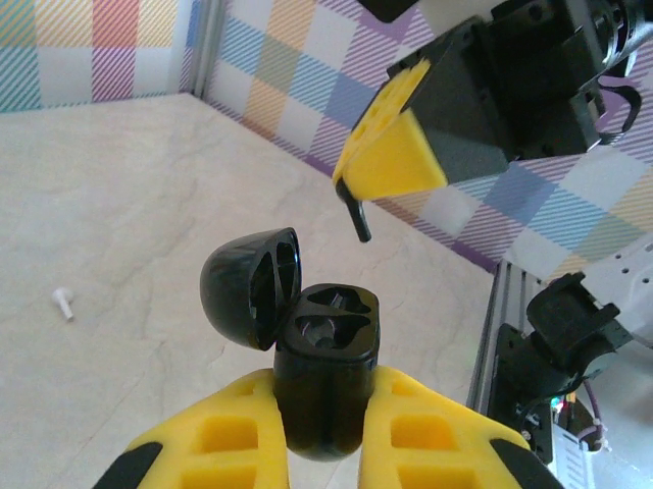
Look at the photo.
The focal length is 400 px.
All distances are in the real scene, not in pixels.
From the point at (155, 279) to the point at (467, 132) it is 35.2 cm.
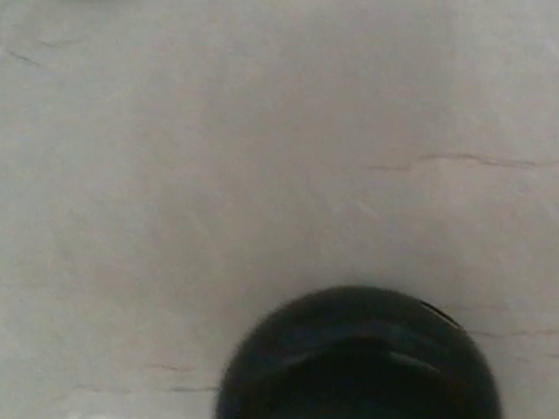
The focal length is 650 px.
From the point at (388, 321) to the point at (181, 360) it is 4.4 cm.
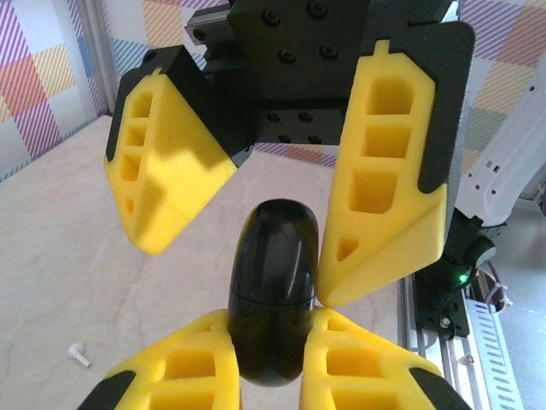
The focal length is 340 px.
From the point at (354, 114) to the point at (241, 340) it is 5.9 cm.
